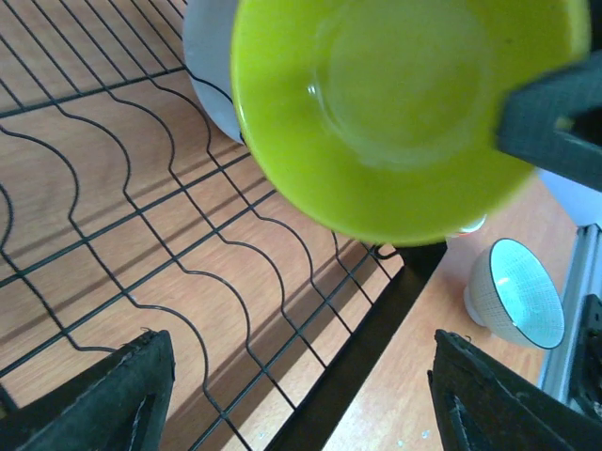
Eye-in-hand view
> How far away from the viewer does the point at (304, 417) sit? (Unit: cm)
~21.7 centimeters
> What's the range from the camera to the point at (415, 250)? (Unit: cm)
~33.2 centimeters
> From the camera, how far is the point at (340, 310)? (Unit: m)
~0.307 meters
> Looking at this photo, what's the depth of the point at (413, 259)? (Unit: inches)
~13.1 inches
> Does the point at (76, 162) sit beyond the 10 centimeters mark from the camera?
yes
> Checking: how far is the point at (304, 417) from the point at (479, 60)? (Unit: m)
~0.205 meters
